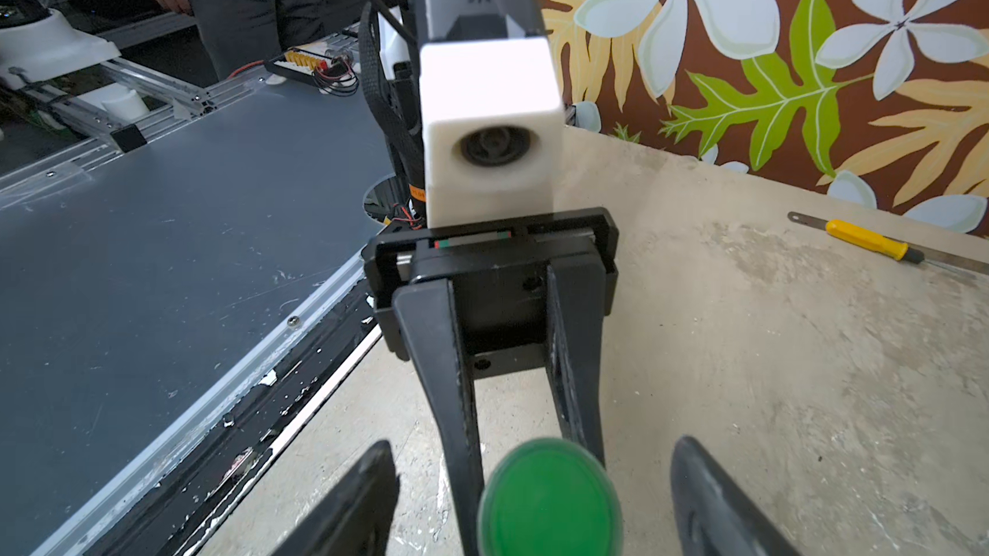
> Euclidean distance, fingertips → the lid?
Looks like 1.1 cm.
